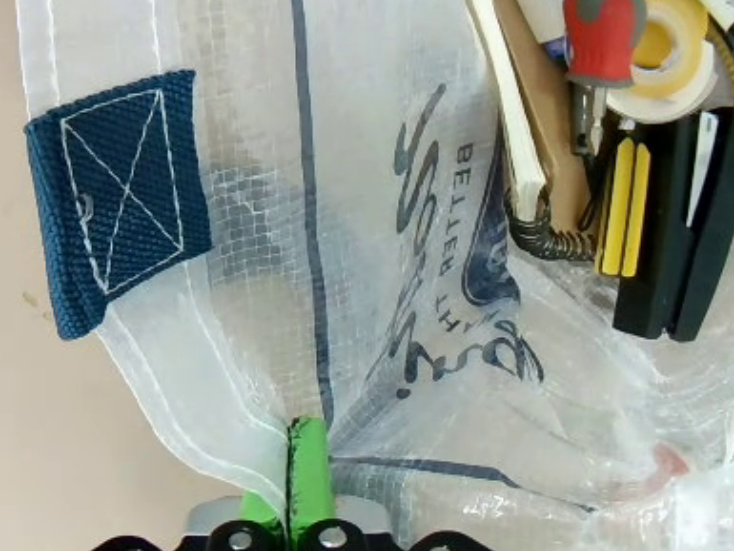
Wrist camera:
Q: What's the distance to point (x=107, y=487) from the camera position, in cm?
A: 36.6
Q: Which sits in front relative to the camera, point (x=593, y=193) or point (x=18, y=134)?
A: point (x=593, y=193)
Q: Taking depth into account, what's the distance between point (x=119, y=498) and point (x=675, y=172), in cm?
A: 33.4
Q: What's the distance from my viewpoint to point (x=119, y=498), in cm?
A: 36.7
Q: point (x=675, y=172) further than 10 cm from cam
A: yes
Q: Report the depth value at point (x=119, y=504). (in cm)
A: 36.8
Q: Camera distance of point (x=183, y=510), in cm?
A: 36.7
